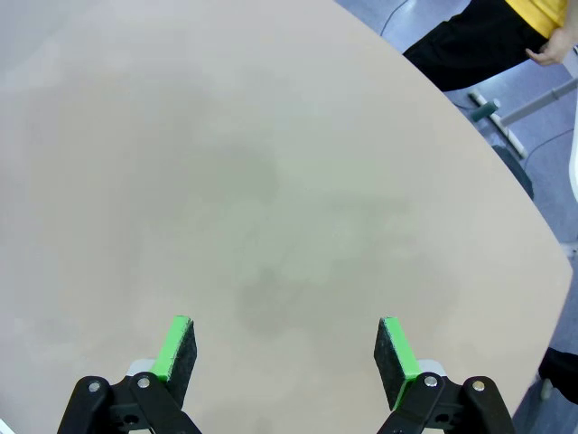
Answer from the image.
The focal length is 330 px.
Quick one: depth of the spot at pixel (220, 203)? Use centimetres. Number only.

27.0

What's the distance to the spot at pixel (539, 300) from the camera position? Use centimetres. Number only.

34.3

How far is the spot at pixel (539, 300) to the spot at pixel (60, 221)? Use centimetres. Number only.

56.0

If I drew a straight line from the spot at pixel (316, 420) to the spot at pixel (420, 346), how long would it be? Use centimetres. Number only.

12.4

